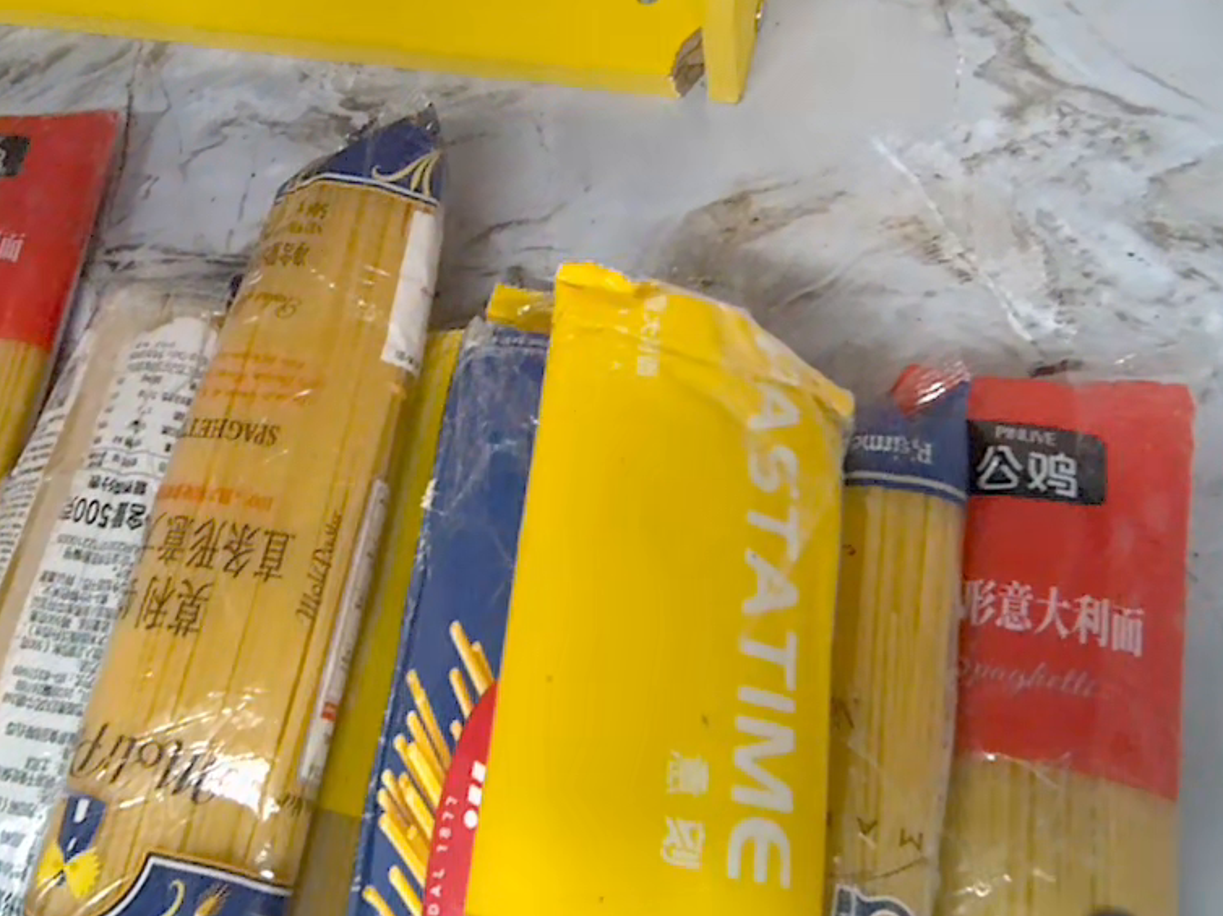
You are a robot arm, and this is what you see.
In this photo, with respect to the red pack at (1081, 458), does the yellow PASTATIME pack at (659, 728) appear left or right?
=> left
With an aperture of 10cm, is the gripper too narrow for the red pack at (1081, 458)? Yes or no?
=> no
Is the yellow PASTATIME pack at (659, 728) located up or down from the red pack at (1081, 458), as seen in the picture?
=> down
